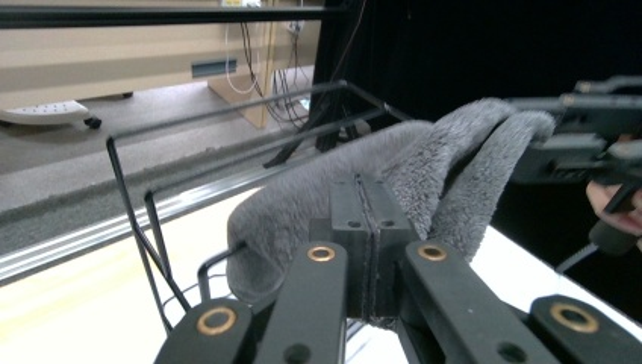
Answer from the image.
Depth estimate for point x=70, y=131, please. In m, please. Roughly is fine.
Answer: 1.50 m
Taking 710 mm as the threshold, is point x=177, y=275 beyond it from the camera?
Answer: No
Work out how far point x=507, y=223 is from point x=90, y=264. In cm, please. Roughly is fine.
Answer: 137 cm
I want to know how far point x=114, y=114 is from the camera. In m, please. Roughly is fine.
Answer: 1.66 m
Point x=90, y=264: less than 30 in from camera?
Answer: Yes
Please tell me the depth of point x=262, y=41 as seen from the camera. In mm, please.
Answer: 1523 mm
